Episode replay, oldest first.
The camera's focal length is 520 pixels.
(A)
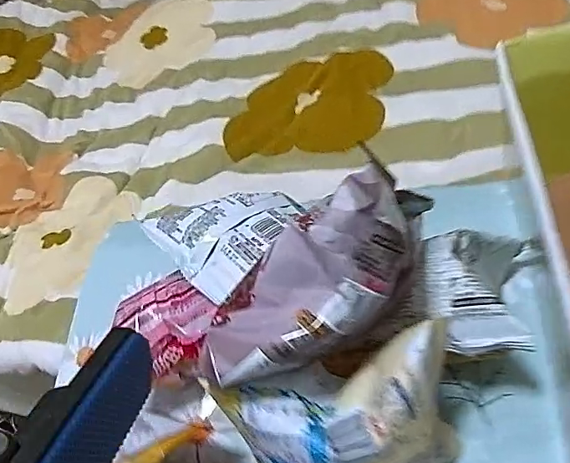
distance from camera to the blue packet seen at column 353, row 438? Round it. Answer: 9 in from the camera.
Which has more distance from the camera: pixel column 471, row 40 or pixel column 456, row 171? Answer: Pixel column 471, row 40 sits farther back.
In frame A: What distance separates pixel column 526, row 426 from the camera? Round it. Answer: Estimated at 11 in.
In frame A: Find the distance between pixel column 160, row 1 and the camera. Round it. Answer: I'd estimate 46 in.
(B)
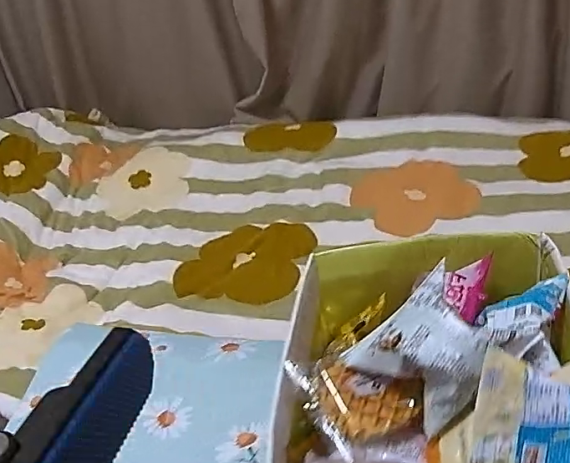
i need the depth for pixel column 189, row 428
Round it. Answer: It's roughly 21 in from the lens.
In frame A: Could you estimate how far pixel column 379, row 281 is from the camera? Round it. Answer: Pixel column 379, row 281 sits about 9 in away.
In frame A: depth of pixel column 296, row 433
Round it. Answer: 9 in.
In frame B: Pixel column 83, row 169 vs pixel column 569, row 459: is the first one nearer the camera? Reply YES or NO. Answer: NO.
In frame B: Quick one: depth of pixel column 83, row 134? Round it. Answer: It's 64 in away.
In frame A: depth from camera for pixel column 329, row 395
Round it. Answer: Maybe 10 in.
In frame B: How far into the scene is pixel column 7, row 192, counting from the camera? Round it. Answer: 52 in from the camera.
